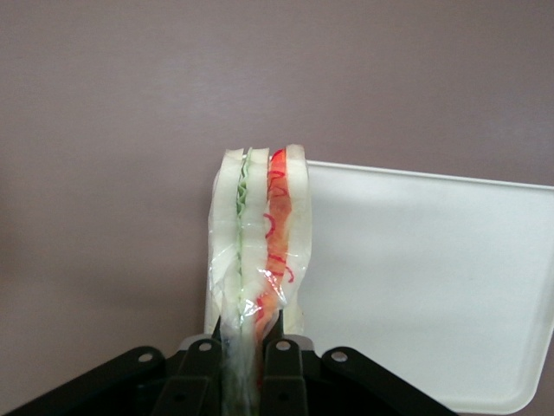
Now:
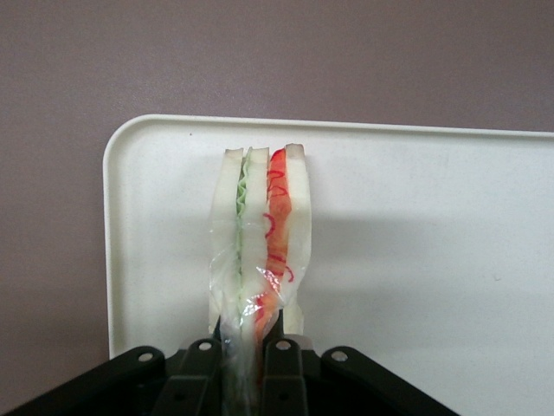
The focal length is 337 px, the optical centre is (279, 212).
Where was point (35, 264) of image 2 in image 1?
[158, 246]
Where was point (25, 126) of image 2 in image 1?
[161, 153]
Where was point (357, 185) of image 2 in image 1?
[381, 208]
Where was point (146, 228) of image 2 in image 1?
hidden
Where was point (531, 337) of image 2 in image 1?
[491, 319]
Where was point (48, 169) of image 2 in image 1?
[173, 183]
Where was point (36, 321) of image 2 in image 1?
[156, 285]
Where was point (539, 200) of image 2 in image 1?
[507, 227]
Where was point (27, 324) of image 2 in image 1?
[150, 286]
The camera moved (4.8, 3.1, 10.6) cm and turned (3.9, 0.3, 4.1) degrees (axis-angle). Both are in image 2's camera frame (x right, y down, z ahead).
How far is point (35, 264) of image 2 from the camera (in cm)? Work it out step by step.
In image 1: (158, 246)
Lens distortion: small
Without the rotation = (158, 246) rotated by (-3.9, -0.3, -4.1) degrees = (158, 278)
Shift in x = 158 - 35 = 123 px
Pixels from centre = 158 - 279 = -121 px
Depth = (focal length × move right - pixels from centre × move ahead) / shift = (337 × 4.8 - (-121) × 10.6) / 123 = (1617.6 - (-1282.6)) / 123 = 2900.2 / 123 = 23.6 cm
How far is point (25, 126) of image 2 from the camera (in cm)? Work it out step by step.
In image 1: (161, 153)
Lens distortion: small
Without the rotation = (161, 153) rotated by (-3.9, -0.3, -4.1) degrees = (157, 185)
Shift in x = 157 - 25 = 132 px
Pixels from centre = 157 - 279 = -122 px
Depth = (focal length × move right - pixels from centre × move ahead) / shift = (337 × 4.8 - (-122) × 10.6) / 132 = (1617.6 - (-1293.2)) / 132 = 2910.8 / 132 = 22.1 cm
